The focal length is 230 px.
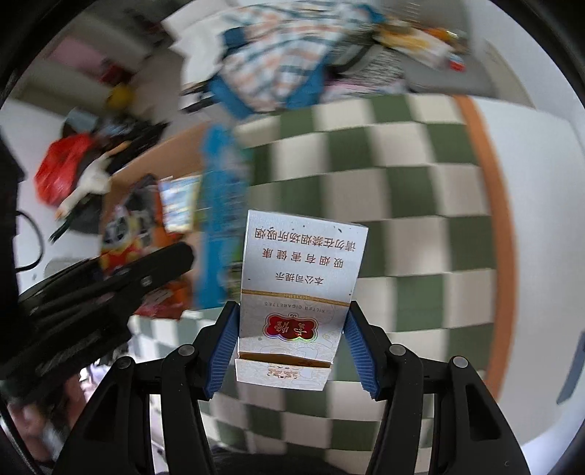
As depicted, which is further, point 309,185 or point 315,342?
point 309,185

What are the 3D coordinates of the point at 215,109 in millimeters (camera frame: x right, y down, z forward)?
(-564, -1055, 1406)

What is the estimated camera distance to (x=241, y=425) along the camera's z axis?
1.155ft

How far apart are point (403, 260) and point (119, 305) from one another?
0.31m

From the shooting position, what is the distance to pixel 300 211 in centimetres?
34.5

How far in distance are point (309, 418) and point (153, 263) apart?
35.8 cm

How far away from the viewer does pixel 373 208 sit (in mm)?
305

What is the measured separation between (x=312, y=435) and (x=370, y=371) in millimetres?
370

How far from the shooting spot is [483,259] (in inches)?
9.37

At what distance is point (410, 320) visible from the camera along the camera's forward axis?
0.27 m

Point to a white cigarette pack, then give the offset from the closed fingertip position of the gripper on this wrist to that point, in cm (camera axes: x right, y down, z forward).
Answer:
(300,289), offset (0.4, -1.6, -2.0)

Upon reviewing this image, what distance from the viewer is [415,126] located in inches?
11.22

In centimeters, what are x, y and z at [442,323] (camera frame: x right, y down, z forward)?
(21.7, 10.7, 25.5)

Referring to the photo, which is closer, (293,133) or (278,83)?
(293,133)

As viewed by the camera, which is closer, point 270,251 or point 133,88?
point 270,251

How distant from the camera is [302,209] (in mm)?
343

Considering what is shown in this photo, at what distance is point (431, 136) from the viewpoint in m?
0.28

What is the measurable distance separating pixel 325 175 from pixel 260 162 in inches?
4.87
